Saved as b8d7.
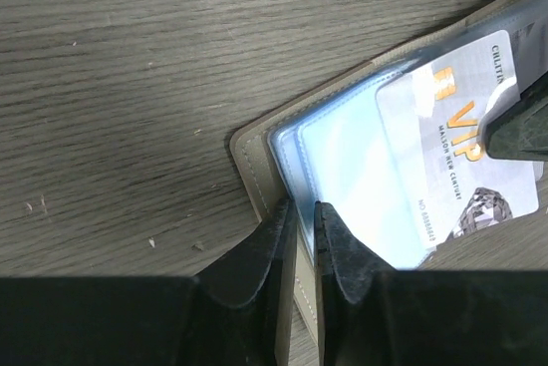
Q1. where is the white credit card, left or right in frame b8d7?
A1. Right.

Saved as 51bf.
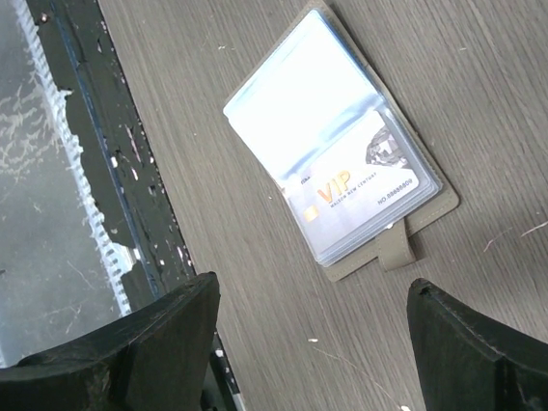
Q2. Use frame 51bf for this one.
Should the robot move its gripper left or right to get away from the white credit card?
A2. Left.

